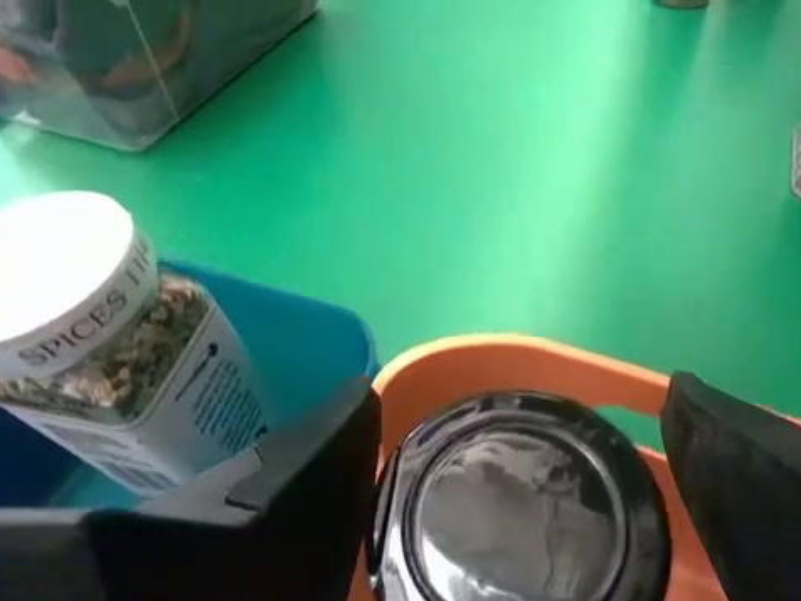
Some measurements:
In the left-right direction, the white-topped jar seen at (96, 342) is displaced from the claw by 93 millimeters left.
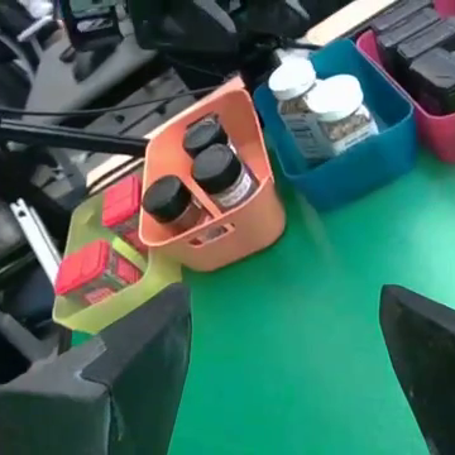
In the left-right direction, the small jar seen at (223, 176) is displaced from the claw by 34 millimeters left.
